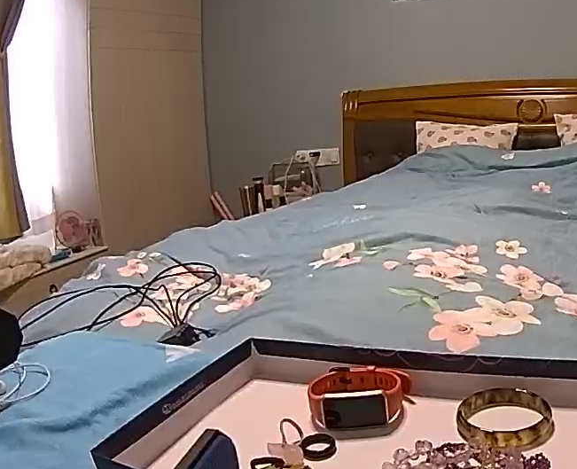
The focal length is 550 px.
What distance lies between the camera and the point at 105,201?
8.521 ft

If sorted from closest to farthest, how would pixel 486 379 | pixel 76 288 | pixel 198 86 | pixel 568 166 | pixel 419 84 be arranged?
pixel 486 379 < pixel 76 288 < pixel 568 166 < pixel 419 84 < pixel 198 86

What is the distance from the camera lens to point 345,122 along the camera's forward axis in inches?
102.74

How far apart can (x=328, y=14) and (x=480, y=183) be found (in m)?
1.343

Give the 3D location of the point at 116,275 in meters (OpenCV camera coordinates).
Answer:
(-0.399, 0.083, 1.204)

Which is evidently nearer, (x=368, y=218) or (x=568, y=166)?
(x=368, y=218)

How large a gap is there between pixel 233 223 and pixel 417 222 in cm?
65.1

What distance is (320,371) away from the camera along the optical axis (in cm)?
41.1

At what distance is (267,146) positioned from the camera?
296.5 centimetres

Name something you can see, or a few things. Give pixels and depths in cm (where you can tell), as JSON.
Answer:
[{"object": "orange smartwatch", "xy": [358, 398], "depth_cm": 33.4}, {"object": "black ring", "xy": [321, 447]}, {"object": "gold bangle", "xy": [504, 416]}]

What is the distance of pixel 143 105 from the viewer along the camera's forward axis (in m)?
2.764

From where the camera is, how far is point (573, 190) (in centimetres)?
157.9

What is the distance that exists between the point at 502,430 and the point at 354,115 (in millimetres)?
2381

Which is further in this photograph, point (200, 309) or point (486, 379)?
point (200, 309)

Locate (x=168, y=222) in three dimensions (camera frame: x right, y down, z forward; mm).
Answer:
(-667, -74, 2966)

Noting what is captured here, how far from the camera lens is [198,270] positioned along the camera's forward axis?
1220 mm

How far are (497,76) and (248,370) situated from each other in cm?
216.8

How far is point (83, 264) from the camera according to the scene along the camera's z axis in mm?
2486
